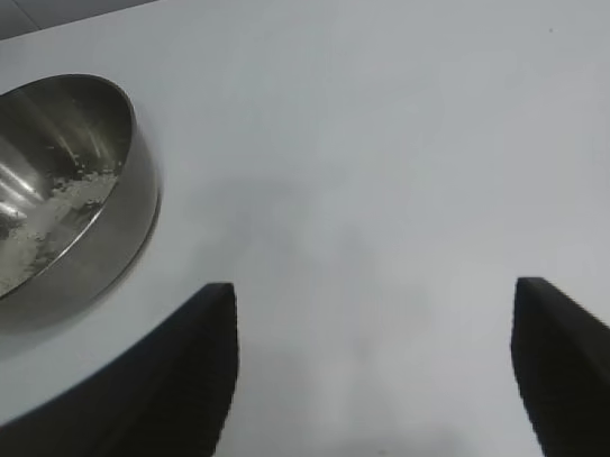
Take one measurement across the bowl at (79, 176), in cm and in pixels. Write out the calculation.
Physical span ≈ 17.8 cm
Edges: (79, 75), (79, 308)
Apparent span = 308 − 75 = 233 px
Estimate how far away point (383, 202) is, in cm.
39.9
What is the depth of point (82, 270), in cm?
37.3
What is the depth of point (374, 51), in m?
0.508
